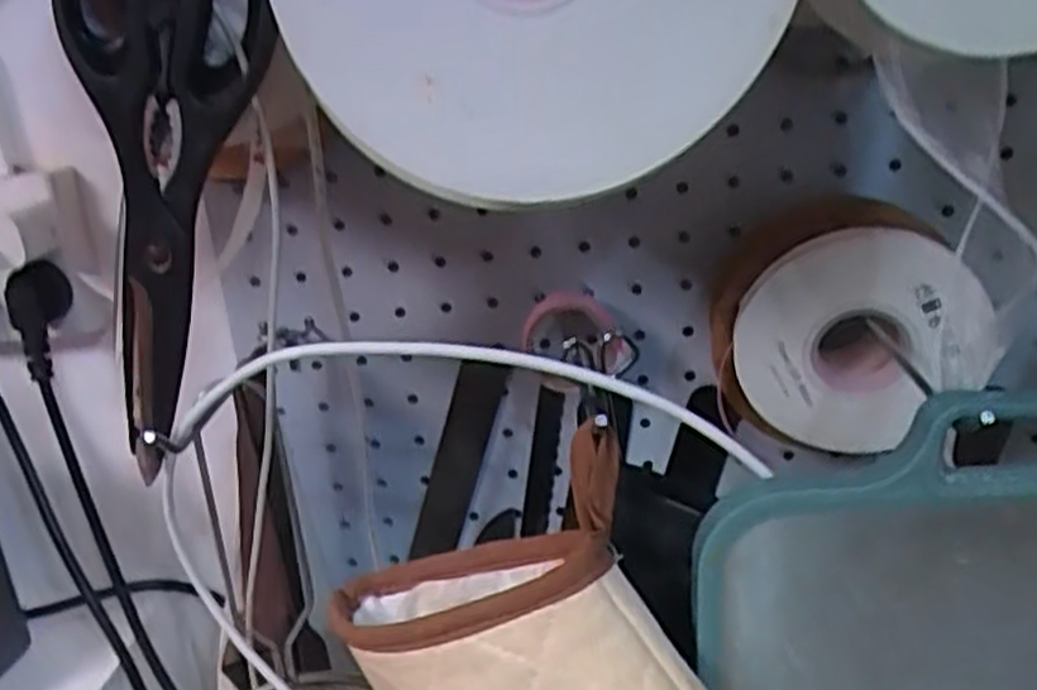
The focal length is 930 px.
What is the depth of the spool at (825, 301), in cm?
40.8
